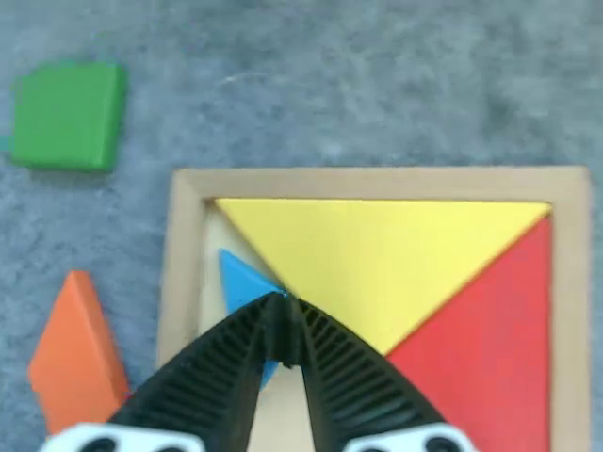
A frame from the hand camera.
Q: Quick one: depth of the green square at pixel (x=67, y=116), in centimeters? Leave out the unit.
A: 13.9
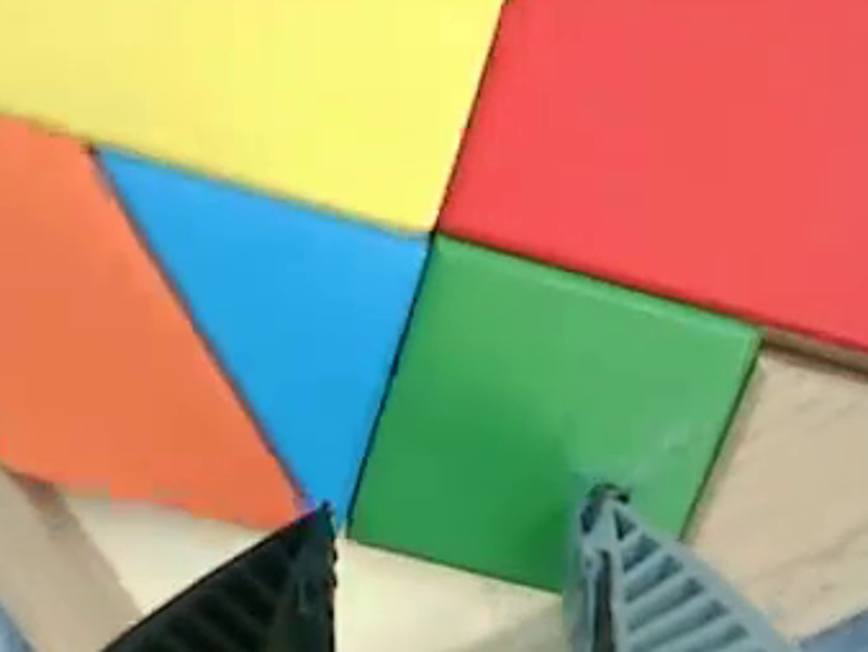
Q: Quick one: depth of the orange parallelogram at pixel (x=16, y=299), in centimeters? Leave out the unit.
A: 11.8
